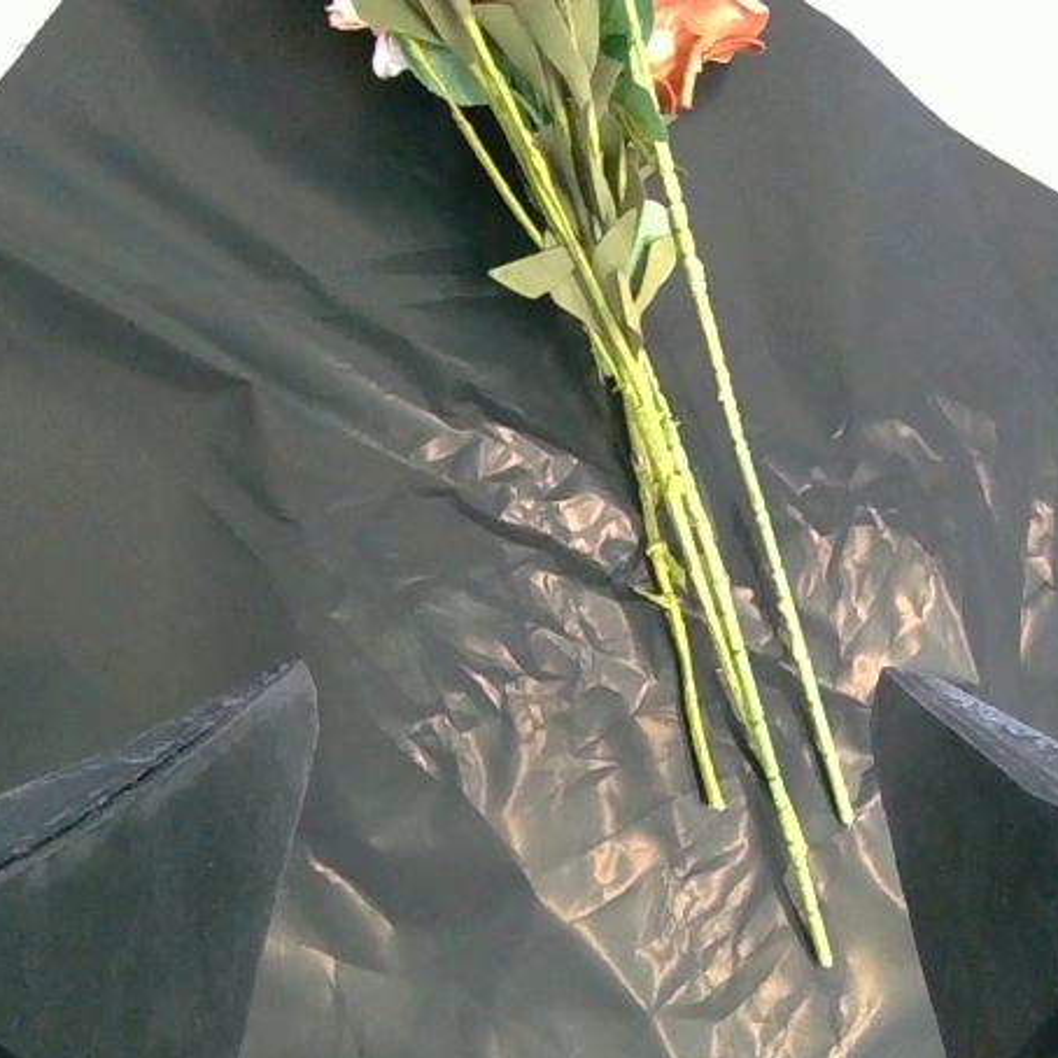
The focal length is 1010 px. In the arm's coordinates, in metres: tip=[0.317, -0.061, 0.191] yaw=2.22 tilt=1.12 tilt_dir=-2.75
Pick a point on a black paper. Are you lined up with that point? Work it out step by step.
Black paper: at (168, 441)
Where the gripper would land, going straight down: (335, 724)
Offset right in the image ≈ -0.053 m
Offset up in the image ≈ 0.081 m
Image right, in the arm's axes = (cos(yaw), sin(yaw)) = (cos(2.22), sin(2.22)) = (-0.605, 0.797)
Image up, in the arm's axes = (-sin(yaw), cos(yaw)) = (-0.797, -0.605)
Move = offset right · image right + offset up · image up = -0.053 · (-0.605, 0.797) + 0.081 · (-0.797, -0.605) = (-0.032, -0.091) m
Goal = tip + move = (0.317, -0.061) + (-0.032, -0.091) = (0.285, -0.152) m
Distance to move = √((-0.032)² + (-0.091)²) = 0.096 m
Lined up (within 0.02 m)? 0.096 ≥ 0.02, so no
